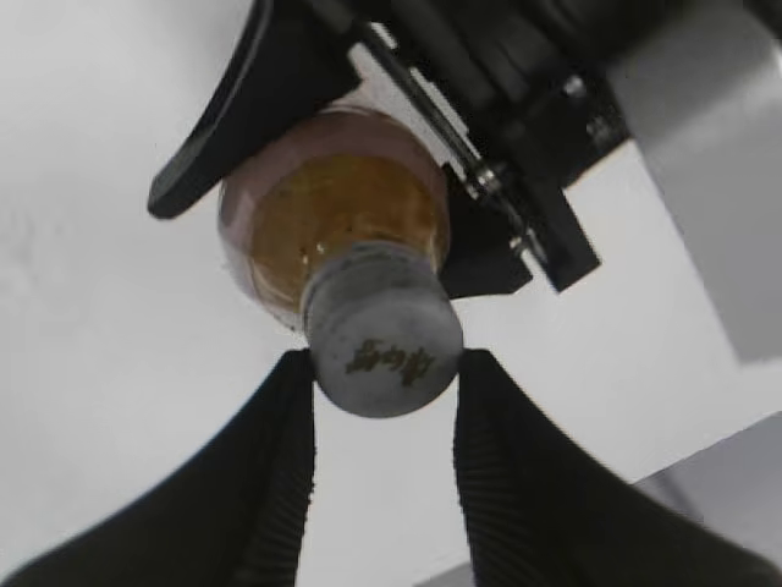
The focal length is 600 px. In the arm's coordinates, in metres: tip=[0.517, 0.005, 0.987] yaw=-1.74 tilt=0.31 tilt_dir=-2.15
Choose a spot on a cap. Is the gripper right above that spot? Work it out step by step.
Cap: pixel (385, 346)
Going straight down, the gripper lands at: (388, 397)
Offset right in the picture ≈ -0.002 m
Offset up in the picture ≈ 0.018 m
Picture right, in the arm's axes = (cos(yaw), sin(yaw)) = (cos(-1.74), sin(-1.74)) = (-0.168, -0.986)
Picture up, in the arm's axes = (-sin(yaw), cos(yaw)) = (0.986, -0.168)
Move = offset right · picture right + offset up · picture up = -0.002 · (-0.168, -0.986) + 0.018 · (0.986, -0.168) = (0.018, -0.001) m
New position = tip + move = (0.517, 0.005) + (0.018, -0.001) = (0.535, 0.004) m
Length of the move = √(0.018² + (-0.001)²) = 0.018 m
Lined up (within 0.02 m)? 0.018 < 0.02, so yes
